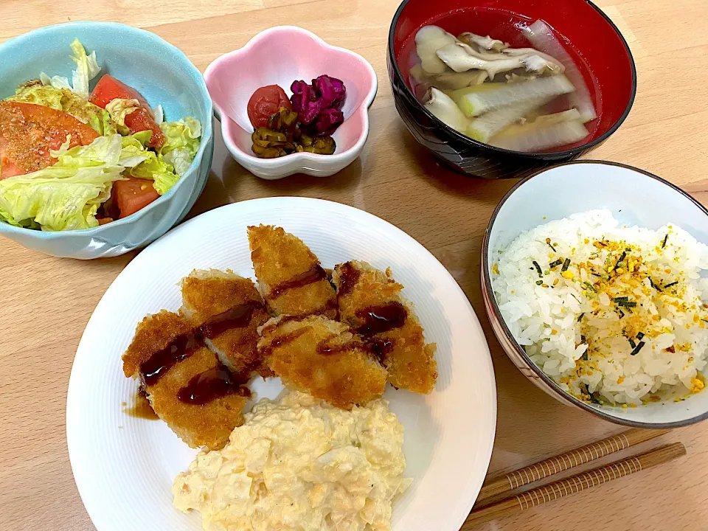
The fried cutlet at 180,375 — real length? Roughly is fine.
It's 7 cm long.
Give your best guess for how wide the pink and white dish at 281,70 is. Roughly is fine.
Around 9 cm across.
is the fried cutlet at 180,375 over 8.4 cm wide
No
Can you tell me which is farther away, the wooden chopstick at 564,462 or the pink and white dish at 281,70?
The more distant is the pink and white dish.
